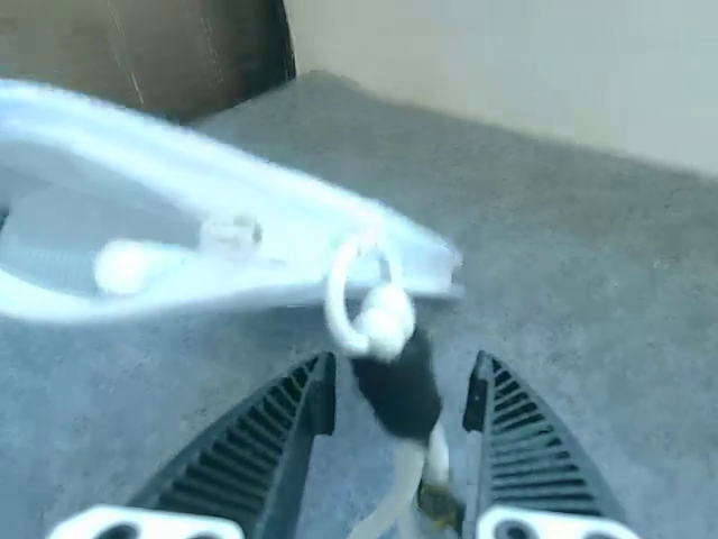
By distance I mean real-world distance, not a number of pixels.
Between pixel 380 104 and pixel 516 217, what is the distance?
0.264 m

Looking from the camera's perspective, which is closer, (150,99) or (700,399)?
(700,399)

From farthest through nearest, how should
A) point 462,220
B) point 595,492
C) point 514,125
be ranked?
point 514,125 > point 462,220 > point 595,492

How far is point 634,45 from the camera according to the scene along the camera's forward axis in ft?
1.161

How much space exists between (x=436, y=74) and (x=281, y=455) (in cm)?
47.6

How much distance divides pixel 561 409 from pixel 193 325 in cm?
19.9

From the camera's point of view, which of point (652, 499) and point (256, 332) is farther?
point (256, 332)

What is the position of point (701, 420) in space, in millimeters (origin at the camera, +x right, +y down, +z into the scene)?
(134, 61, 206)

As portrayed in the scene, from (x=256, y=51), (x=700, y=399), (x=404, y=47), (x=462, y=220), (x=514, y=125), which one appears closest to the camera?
(x=700, y=399)

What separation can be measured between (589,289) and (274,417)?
0.221m

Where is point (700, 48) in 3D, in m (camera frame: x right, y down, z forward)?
(0.212, -0.143, 0.326)

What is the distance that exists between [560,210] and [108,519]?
322mm

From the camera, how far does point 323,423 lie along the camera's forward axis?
11.5 cm

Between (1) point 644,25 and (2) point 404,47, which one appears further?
(2) point 404,47

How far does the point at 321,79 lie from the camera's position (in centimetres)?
63.9

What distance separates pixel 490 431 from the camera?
0.306 feet

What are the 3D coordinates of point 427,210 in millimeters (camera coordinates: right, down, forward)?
(39, -42, 358)

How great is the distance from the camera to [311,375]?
0.373 feet

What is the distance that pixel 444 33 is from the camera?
472 millimetres

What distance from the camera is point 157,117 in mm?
574

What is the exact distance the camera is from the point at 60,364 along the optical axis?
0.277 m

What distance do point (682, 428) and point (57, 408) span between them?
28.5 cm

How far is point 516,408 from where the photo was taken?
0.098 meters
